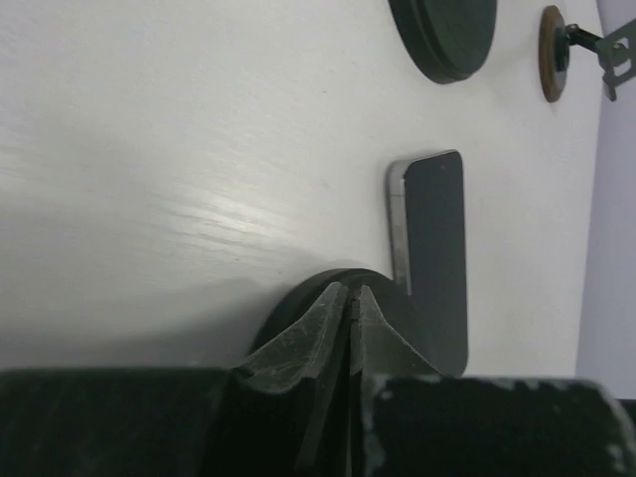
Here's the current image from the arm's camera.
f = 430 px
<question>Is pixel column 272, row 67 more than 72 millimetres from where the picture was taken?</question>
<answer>Yes.</answer>
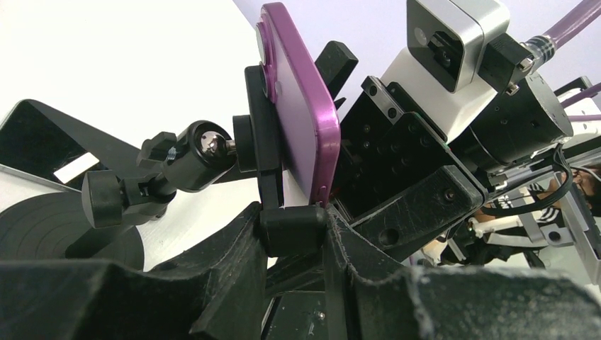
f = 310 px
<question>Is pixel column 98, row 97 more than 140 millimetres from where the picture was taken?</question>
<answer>Yes.</answer>
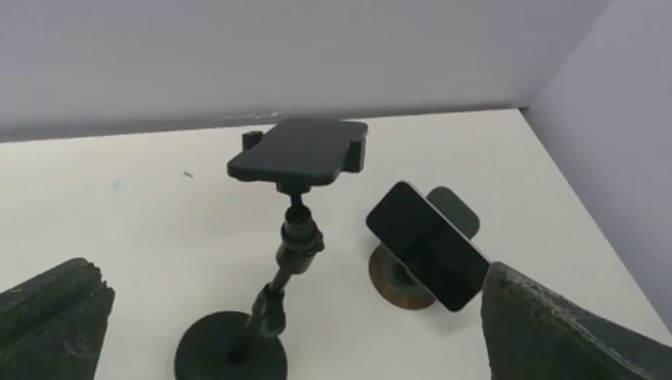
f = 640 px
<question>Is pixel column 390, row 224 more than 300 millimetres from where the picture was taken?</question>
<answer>Yes.</answer>
